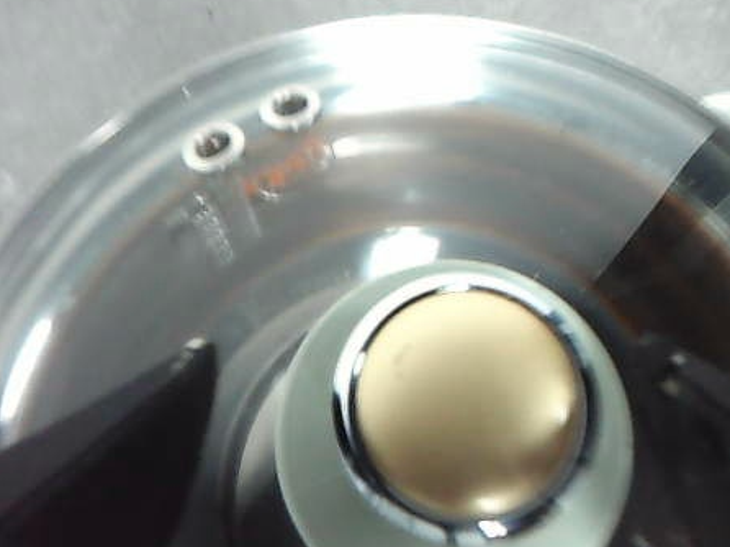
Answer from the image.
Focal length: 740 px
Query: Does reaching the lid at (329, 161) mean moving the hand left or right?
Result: left
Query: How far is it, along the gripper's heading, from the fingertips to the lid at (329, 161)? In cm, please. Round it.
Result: ~10 centimetres
